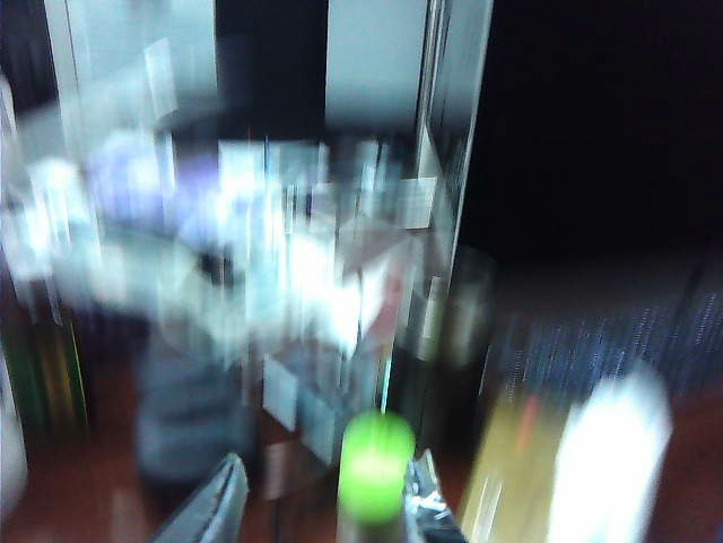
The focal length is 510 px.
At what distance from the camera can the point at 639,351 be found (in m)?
0.693

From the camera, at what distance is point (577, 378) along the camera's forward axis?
2.015 ft

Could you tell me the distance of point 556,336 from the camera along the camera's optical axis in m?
0.572

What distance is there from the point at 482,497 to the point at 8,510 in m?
0.371

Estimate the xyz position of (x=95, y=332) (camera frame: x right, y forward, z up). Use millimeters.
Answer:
(-278, 528, -63)

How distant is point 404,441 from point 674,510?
27.0 centimetres

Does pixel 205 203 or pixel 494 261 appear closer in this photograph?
pixel 494 261

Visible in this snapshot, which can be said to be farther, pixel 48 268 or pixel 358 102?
pixel 358 102

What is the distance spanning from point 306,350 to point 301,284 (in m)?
0.187

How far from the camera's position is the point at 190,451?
424mm

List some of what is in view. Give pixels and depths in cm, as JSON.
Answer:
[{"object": "green-capped jar", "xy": [374, 458], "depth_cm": 37.9}]

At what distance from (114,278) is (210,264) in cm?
20.2

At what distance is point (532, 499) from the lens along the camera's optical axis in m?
0.337

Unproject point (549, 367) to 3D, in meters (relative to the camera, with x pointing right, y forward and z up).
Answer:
(0.219, 0.621, -0.117)

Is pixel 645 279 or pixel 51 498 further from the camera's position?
pixel 645 279

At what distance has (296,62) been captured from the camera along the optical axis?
0.912 metres

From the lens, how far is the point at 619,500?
29.0cm

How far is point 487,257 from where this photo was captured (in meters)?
0.496
